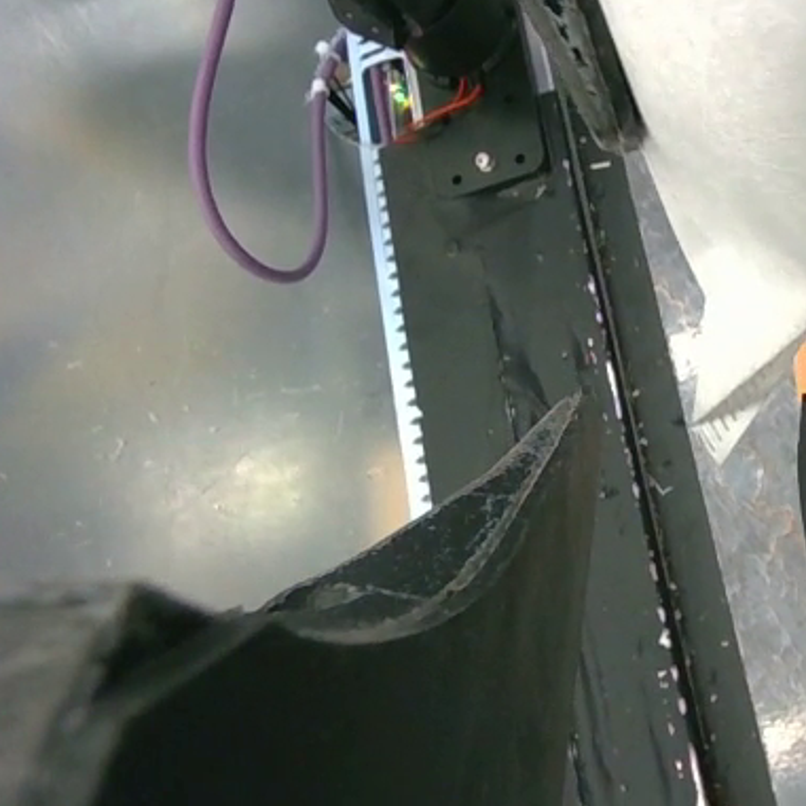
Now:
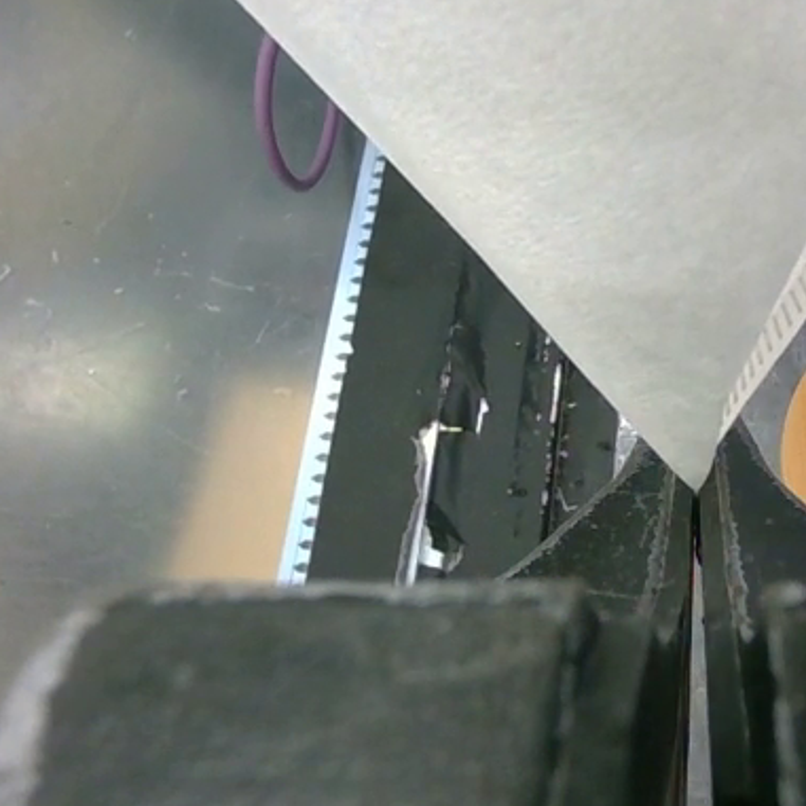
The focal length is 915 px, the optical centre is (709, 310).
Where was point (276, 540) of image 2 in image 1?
hidden
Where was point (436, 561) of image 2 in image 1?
hidden
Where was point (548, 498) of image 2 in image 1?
[640, 489]
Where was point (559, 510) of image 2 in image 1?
[657, 498]
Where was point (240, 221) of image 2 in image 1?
[288, 329]
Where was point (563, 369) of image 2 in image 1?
[614, 363]
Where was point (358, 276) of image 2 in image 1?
[403, 342]
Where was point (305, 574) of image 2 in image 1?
hidden
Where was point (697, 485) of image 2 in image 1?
on the gripper
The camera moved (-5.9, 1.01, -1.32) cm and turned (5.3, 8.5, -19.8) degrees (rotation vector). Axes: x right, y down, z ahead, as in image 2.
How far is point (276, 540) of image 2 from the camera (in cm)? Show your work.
Same point in image 1: hidden, so can't triangulate
Depth ≈ 45.2 cm
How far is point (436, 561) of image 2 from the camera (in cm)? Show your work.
Same point in image 1: hidden, so can't triangulate
Depth ≈ 45.1 cm
